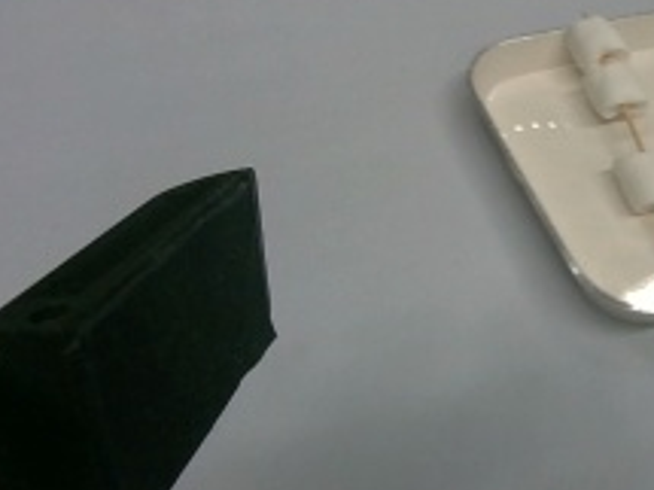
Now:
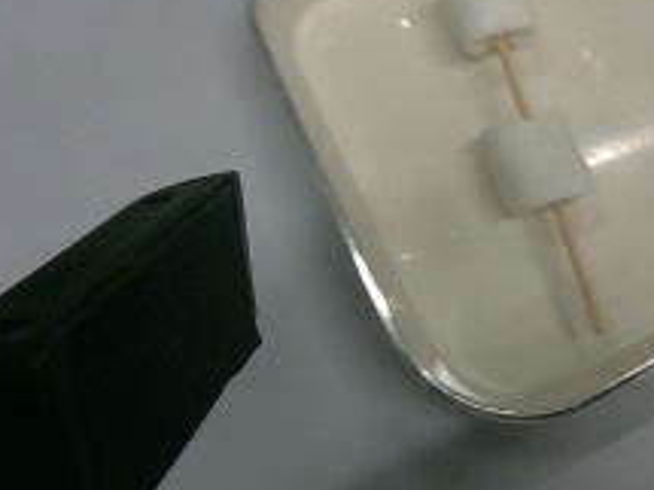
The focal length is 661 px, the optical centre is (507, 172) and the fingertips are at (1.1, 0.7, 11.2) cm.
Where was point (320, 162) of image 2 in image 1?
[517, 165]
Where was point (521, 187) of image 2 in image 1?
[644, 191]
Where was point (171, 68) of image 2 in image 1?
[407, 115]
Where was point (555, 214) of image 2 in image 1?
out of view
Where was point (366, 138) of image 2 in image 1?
[536, 163]
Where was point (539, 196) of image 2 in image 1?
out of view
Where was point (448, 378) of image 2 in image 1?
[602, 295]
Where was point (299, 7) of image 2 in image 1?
[490, 85]
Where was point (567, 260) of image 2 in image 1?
out of view
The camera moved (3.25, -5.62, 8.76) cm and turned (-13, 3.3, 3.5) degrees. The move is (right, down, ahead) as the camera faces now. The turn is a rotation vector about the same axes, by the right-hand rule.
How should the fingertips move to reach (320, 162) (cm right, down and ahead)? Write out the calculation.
In image 1: (517, 165)
Lens distortion: small
Corrected for the turn = (517, 165) rotated by (13, -3.3, -3.5) degrees = (473, 13)
Parallax in x = 473 - 320 = 153 px
Pixels from centre = 473 - 507 = -34 px
Depth = (focal length · move right - pixels from centre · move ahead) / parallax = (661 · 3.25 - (-34) · 8.76) / 153 = (2148.25 - (-297.84)) / 153 = 2446.09 / 153 = 16.0 cm
Right of the camera = (x - centre x) · depth / focal length = (320 - 507) · 16.0 / 661 = -4.5 cm
Down from the camera = (y - centre y) · depth / focal length = (162 - 172) · 16.0 / 661 = -0.2 cm
Offset = (right, down, depth) - fingertips = (-4.5, -0.2, 16.0) - (1.1, 0.7, 11.2) = (-5.6, -0.9, 4.8) cm
Is that point where the fingertips would close? no
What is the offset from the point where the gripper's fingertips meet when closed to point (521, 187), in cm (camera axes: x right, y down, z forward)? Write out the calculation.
In image 1: (644, 191)
Lens distortion: small
Corrected for the turn = (644, 191) rotated by (13, -3.3, -3.5) degrees = (603, 32)
Parallax in y = 32 - 187 = -155 px
Pixels from centre = 32 - 172 = -140 px
Depth = (focal length · move down - pixels from centre · move ahead) / parallax = (661 · (-5.62) - (-140) · 8.76) / (-155) = (-3714.82 - (-1226.4)) / (-155) = -2488.42 / (-155) = 16.1 cm
Right of the camera = (x - centre x) · depth / focal length = (521 - 507) · 16.1 / 661 = 0.3 cm
Down from the camera = (y - centre y) · depth / focal length = (187 - 172) · 16.1 / 661 = 0.4 cm
Offset = (right, down, depth) - fingertips = (0.3, 0.4, 16.1) - (1.1, 0.7, 11.2) = (-0.8, -0.3, 4.9) cm
Is that point where the fingertips would close? no
